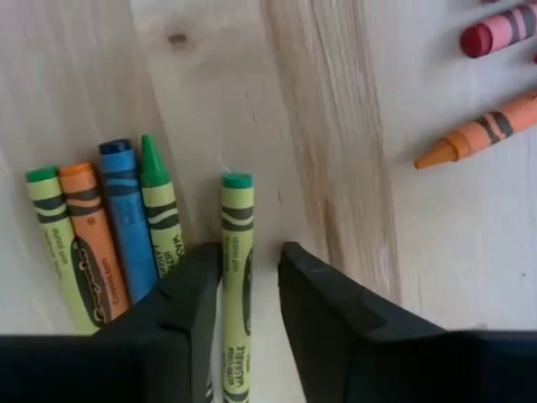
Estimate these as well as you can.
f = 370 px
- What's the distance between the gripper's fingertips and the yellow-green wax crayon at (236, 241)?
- About 0.6 in
